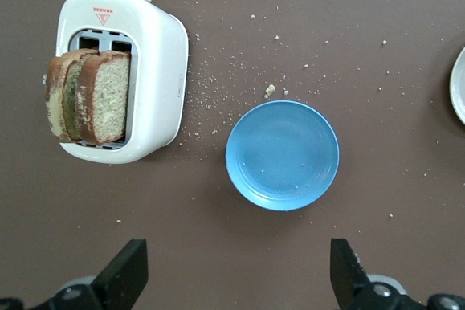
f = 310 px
(1) closer one? the white toaster / the blue plate
A) the blue plate B) the white toaster
Solution: B) the white toaster
(2) How wide should I open the fingers to get around the blue plate?
A) 19.5 cm B) 5.7 cm C) 10.5 cm
Solution: A) 19.5 cm
